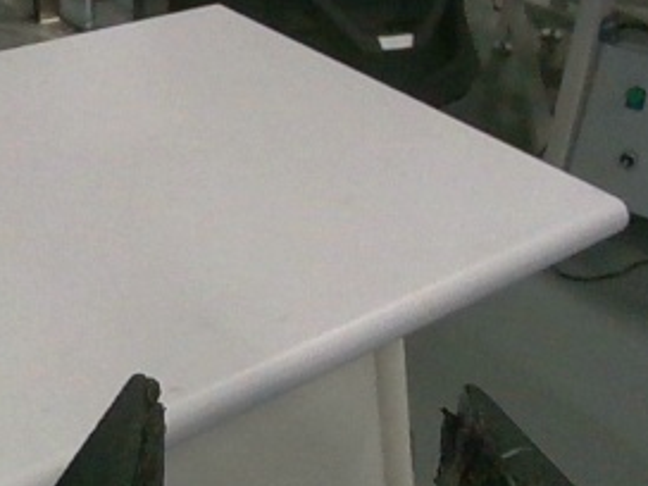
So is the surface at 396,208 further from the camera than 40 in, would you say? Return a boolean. False
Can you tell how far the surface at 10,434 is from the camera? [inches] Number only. 17.7
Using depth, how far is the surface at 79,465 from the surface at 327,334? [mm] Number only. 459
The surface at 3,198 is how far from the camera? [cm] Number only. 63.8
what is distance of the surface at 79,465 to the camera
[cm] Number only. 8.2
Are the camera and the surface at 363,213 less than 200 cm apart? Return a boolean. True
